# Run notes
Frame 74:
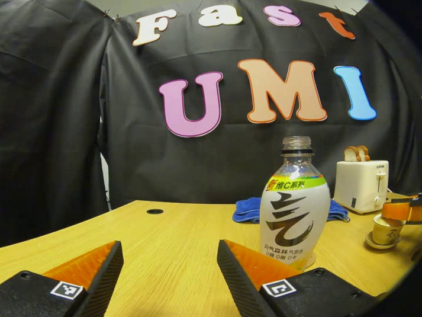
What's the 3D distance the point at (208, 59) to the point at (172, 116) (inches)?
14.6 inches
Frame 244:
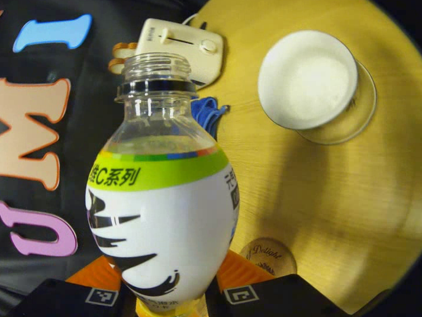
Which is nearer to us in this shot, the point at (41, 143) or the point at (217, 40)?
the point at (217, 40)
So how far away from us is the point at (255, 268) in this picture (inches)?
3.5 inches
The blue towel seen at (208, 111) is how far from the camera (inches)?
13.2 inches
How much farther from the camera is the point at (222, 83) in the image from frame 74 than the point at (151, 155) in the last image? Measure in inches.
29.0 inches
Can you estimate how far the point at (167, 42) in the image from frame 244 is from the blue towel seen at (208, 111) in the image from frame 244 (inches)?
6.9 inches
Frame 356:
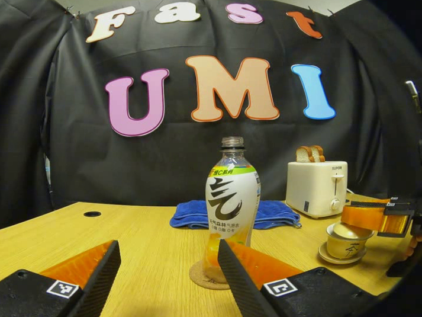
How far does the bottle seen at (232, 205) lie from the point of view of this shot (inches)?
7.8 inches
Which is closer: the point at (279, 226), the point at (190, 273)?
the point at (190, 273)
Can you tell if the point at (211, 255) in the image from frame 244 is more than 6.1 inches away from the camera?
no
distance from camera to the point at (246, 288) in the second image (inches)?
2.7 inches
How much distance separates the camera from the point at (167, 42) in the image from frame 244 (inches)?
11.5 inches
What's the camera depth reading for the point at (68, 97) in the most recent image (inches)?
27.4 inches
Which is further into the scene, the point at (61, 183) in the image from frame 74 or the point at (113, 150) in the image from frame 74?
the point at (113, 150) in the image from frame 74
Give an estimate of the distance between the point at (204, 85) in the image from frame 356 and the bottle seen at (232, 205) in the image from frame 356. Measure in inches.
26.8 inches
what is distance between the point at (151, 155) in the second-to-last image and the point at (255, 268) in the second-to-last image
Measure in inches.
3.6 inches
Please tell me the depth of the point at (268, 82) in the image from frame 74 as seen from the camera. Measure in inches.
29.5 inches
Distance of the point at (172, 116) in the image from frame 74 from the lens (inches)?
33.9 inches
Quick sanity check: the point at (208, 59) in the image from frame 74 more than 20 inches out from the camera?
yes
